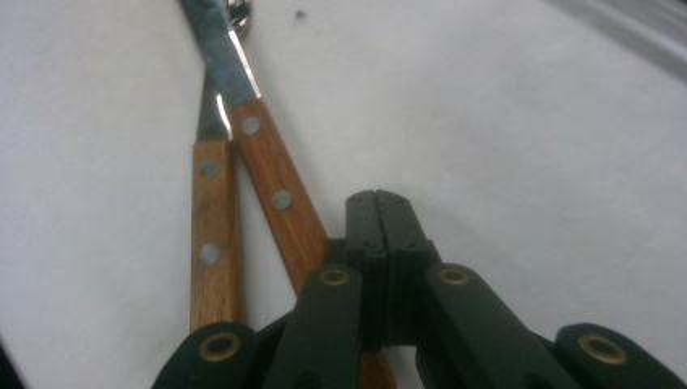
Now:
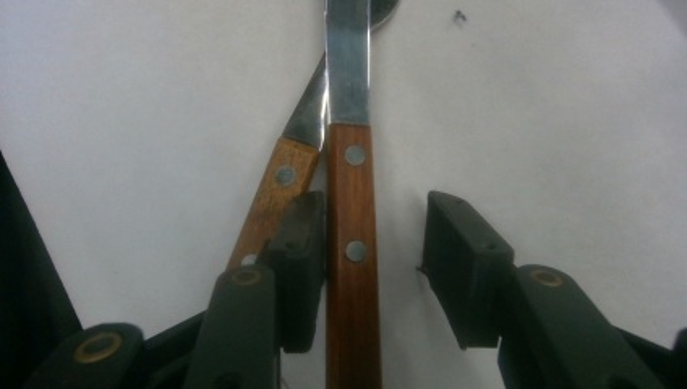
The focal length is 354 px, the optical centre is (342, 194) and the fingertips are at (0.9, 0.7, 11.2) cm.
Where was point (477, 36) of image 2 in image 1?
[318, 25]
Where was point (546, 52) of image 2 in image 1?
[380, 19]
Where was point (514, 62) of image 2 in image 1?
[355, 35]
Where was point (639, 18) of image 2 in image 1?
out of view
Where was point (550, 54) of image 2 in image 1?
[383, 20]
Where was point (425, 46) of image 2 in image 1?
[280, 44]
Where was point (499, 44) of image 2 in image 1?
[338, 26]
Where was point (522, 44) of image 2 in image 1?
[357, 20]
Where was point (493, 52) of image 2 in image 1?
[335, 33]
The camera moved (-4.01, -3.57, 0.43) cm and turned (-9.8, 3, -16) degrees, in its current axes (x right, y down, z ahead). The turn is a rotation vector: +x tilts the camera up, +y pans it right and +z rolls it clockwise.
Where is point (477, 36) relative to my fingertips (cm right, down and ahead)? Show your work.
Same point in image 1: (318, 25)
Lens distortion: small
With the camera's turn undone = (318, 25) rotated by (9.8, -3, 16) degrees = (358, -59)
Shift in x = 358 − 477 = -119 px
Pixels from centre = 358 − 342 = 16 px
Depth = (focal length × move right − pixels from centre × move ahead) ÷ shift = (354 × (-4.01) − 16 × 0.43) ÷ (-119) = (-1419.54 − 6.88) ÷ (-119) = -1426.42 ÷ (-119) = 12.0 cm
Right of the camera = (x − centre x) × depth ÷ focal length = (477 − 342) × 12.0 ÷ 354 = 4.6 cm
Down from the camera = (y − centre y) × depth ÷ focal length = (36 − 194) × 12.0 ÷ 354 = -5.4 cm
Offset = (right, down, depth) − fingertips = (4.6, -5.4, 12.0) − (0.9, 0.7, 11.2) = (3.7, -6.1, 0.8) cm
Between the fingers? no
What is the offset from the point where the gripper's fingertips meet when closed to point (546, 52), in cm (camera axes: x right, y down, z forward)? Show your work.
Same point in image 1: (380, 19)
Lens distortion: small
With the camera's turn undone = (380, 19) rotated by (9.8, -3, 16) degrees = (425, -44)
Shift in x = 425 − 546 = -121 px
Pixels from centre = 425 − 342 = 83 px
Depth = (focal length × move right − pixels from centre × move ahead) ÷ shift = (354 × (-4.01) − 83 × 0.43) ÷ (-121) = (-1419.54 − 35.69) ÷ (-121) = -1455.23 ÷ (-121) = 12.0 cm
Right of the camera = (x − centre x) × depth ÷ focal length = (546 − 342) × 12.0 ÷ 354 = 6.9 cm
Down from the camera = (y − centre y) × depth ÷ focal length = (52 − 194) × 12.0 ÷ 354 = -4.8 cm
Offset = (right, down, depth) − fingertips = (6.9, -4.8, 12.0) − (0.9, 0.7, 11.2) = (6.0, -5.5, 0.8) cm
Between the fingers? no
